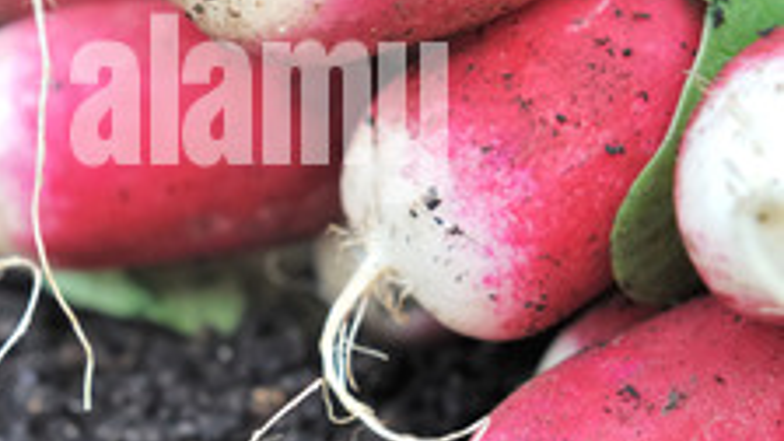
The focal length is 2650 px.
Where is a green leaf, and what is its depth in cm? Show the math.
Location: (162, 295)
Endpoints: (61, 288), (246, 302)
Apparent size = √((246 − 61)² + (302 − 288)²) = 186 px
True size ≈ 1.9 cm
Distance = focal length × true size / apparent size = 2650 × 1.9 / 186 = 27.1 cm
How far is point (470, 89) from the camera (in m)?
0.24
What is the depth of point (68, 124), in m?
0.25
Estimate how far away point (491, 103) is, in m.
0.23
